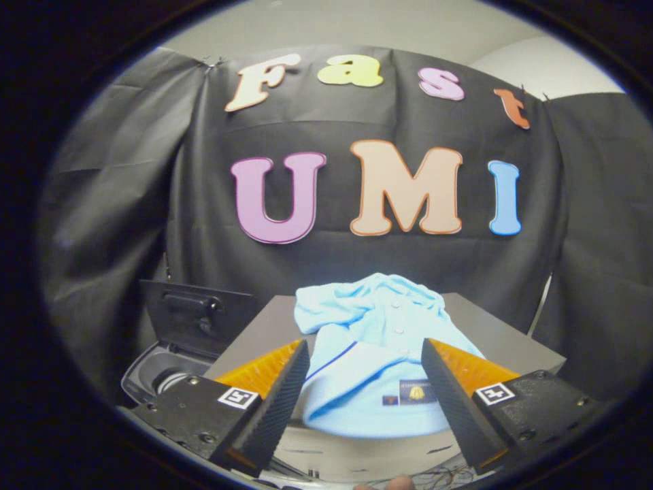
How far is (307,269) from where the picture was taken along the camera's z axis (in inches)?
26.37

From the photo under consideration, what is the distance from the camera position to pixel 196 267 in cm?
70.6

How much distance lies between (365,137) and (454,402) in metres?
0.681

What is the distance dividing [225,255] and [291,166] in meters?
0.389

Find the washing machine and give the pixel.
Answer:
[160,378]

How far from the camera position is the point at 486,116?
0.528 metres

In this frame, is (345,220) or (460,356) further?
(345,220)

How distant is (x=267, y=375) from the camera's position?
0.312 feet

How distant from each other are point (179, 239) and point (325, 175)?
0.541m

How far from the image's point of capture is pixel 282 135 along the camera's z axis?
0.602 meters

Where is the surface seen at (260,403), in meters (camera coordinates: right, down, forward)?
(-0.032, 0.073, 0.066)

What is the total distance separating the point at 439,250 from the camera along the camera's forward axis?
0.609 m

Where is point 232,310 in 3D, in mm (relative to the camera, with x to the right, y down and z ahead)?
(-207, 155, 432)

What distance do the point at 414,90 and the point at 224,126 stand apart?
2.148 feet

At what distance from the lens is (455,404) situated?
6.0cm

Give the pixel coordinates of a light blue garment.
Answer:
[367,354]

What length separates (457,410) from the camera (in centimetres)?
5.6
